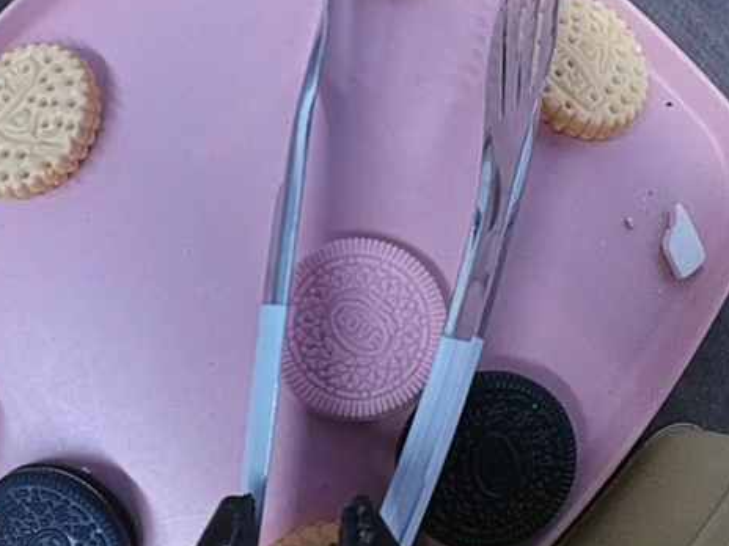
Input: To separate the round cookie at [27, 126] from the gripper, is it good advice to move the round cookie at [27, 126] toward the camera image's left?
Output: Yes.
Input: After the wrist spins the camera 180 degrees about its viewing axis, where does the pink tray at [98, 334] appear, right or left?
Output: Right.
